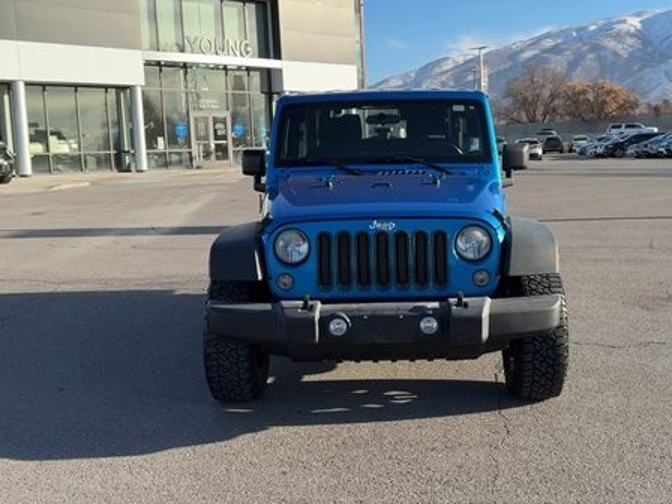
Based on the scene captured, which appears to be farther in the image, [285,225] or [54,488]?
[285,225]

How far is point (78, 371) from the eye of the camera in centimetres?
595

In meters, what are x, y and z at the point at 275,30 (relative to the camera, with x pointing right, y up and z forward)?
(-3.04, 11.11, 41.63)

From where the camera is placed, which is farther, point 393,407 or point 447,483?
point 393,407

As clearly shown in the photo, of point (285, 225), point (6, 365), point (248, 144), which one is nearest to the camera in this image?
point (285, 225)

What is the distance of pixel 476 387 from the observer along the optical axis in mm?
5261

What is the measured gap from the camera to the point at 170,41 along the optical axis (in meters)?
37.7

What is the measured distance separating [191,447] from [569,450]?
196 cm

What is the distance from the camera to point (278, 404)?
5.10 meters

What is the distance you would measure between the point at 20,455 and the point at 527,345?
2798 mm

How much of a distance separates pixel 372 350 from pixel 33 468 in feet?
5.89

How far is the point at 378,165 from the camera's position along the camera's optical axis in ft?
18.4

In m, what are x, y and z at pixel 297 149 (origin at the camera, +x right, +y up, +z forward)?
(-0.27, 0.74, 5.93)

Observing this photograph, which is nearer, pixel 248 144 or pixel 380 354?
pixel 380 354

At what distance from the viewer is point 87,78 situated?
111ft

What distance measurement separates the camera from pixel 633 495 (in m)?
3.61

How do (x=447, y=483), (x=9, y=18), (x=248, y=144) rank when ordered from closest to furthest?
(x=447, y=483), (x=9, y=18), (x=248, y=144)

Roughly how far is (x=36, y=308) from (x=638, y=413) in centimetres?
578

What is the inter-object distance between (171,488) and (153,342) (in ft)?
9.37

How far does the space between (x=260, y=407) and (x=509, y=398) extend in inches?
59.7

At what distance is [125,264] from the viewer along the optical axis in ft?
34.7

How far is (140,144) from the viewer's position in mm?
36760

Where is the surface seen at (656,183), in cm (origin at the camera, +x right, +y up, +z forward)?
(908, 194, 2312)
